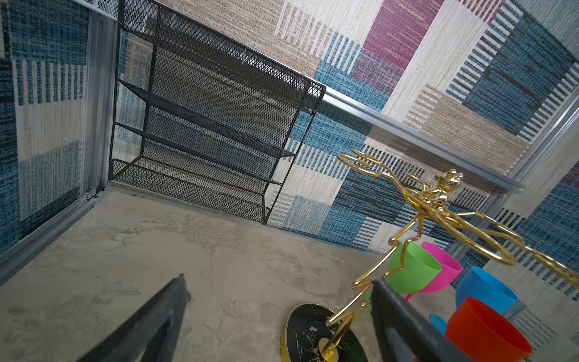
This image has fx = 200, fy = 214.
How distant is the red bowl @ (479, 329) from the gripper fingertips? approx 414 millimetres
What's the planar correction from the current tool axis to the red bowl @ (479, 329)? right: 311 millimetres / down: 249 millimetres
